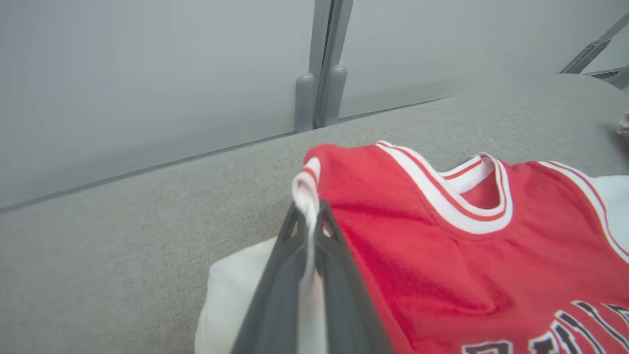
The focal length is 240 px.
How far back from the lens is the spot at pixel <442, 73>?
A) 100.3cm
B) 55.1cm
B
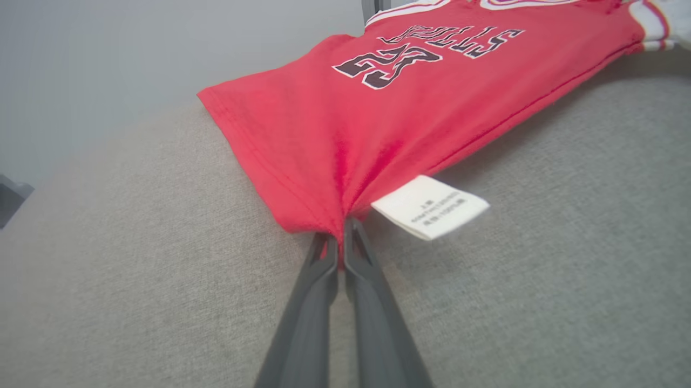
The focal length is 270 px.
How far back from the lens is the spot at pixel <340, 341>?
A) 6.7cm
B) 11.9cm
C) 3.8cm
B
